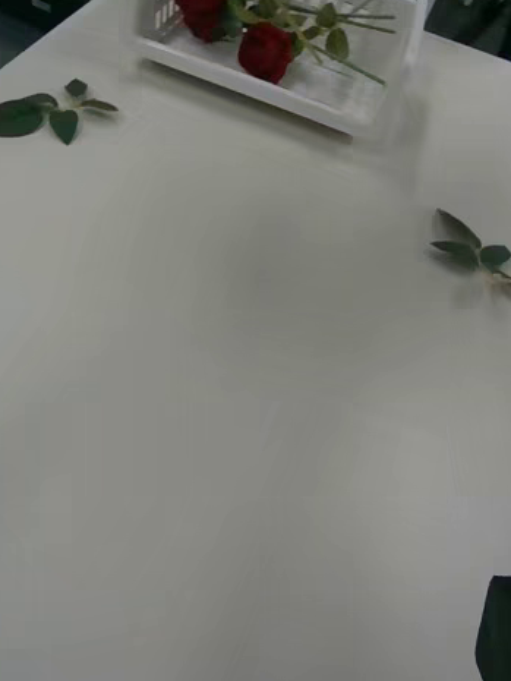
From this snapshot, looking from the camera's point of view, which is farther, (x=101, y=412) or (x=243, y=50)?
(x=243, y=50)

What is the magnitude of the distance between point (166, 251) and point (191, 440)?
0.652 feet

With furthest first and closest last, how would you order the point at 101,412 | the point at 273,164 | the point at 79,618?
the point at 273,164
the point at 101,412
the point at 79,618

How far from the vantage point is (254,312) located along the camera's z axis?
1.729 feet

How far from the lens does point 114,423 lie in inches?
16.81

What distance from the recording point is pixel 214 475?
1.391 ft

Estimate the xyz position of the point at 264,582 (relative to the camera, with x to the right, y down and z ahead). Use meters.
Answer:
(0.005, 0.160, 0.388)

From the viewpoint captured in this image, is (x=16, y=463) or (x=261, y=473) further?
(x=261, y=473)

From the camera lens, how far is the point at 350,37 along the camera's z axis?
2.825ft

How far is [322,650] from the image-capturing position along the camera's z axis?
0.373 m

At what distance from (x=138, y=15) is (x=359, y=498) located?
2.101 feet

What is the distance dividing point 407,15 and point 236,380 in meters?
0.631

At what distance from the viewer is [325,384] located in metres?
0.498

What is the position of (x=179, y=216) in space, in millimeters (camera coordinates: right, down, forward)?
(-78, -128, 580)

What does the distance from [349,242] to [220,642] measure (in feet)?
1.344

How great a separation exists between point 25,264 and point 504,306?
1.592 feet

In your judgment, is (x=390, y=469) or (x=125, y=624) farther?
(x=390, y=469)

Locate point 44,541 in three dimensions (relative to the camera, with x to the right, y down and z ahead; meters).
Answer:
(-0.135, 0.128, 0.367)

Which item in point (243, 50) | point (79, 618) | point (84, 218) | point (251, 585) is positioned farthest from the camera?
point (243, 50)

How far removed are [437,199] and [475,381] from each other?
27.4cm

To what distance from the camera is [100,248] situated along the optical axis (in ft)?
1.731

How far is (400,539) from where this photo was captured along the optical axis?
0.431 metres

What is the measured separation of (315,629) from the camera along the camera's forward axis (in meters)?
0.379
